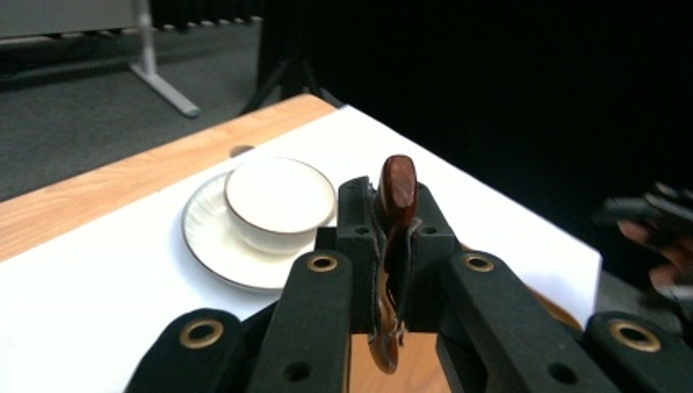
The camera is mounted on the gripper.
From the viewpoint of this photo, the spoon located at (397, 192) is 81 mm away.
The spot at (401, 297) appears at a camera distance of 82 mm.
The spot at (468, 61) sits 1077 mm from the camera.
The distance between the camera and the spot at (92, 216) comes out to 396 mm.
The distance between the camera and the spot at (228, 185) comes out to 355 mm.
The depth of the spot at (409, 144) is 651 mm.
